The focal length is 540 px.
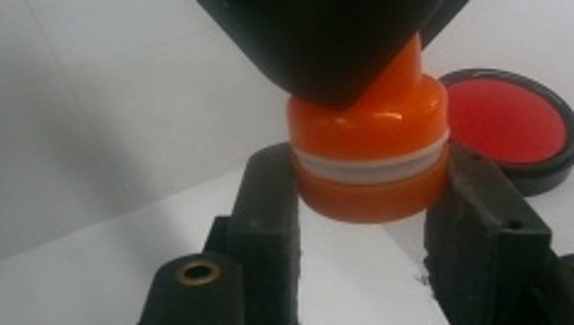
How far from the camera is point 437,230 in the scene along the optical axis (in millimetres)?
93

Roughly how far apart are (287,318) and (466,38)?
0.813ft

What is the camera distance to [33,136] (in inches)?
9.09

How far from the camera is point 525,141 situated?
209 millimetres

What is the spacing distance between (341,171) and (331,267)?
0.11 meters

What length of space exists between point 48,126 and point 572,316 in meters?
0.22

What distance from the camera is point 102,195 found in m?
0.21

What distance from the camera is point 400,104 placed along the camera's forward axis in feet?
0.24

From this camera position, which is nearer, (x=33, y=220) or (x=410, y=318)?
(x=410, y=318)

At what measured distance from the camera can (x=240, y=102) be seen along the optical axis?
0.811 feet

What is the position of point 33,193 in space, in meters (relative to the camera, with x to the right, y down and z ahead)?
(-0.096, 0.012, 0.209)

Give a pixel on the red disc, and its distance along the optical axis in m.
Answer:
(511, 124), 0.217 m

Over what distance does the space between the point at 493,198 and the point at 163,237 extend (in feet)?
0.45

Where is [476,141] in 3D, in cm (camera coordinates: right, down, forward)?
(7.6, -0.8, 21.0)

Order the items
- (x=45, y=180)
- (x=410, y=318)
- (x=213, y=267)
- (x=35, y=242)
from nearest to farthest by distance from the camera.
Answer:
(x=213, y=267), (x=410, y=318), (x=35, y=242), (x=45, y=180)

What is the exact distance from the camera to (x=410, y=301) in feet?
0.57

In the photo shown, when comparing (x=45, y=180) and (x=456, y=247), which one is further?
(x=45, y=180)

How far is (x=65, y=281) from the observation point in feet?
0.59

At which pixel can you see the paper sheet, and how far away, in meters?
[43,294], 0.178 meters
